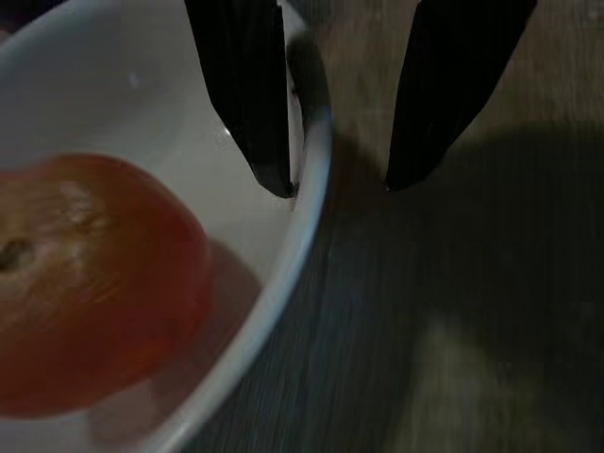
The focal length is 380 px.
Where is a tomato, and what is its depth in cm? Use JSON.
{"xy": [90, 284], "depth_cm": 7.6}
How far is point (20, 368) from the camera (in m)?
0.074
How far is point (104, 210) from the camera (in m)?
0.081
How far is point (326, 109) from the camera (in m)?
0.084
